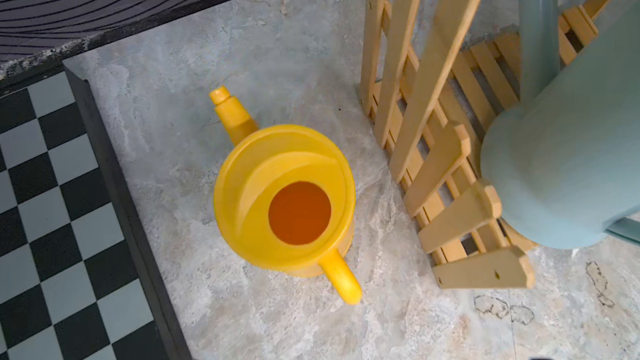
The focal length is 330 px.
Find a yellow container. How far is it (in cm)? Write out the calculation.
Position in the image: (285, 184)
Opposite edges: (214, 200), (354, 190)
Span in pixels = sqrt((354 - 214)^2 + (200 - 190)^2) = 140 px
Actual span: about 9.3 cm
Depth = focal length * actual span / span in pixels = 330 * 9.3 / 140 = 21.9 cm
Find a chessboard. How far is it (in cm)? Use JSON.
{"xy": [53, 319], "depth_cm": 26.8}
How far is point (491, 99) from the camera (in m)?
0.367
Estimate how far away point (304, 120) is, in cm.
36.2
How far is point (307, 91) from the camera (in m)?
0.371
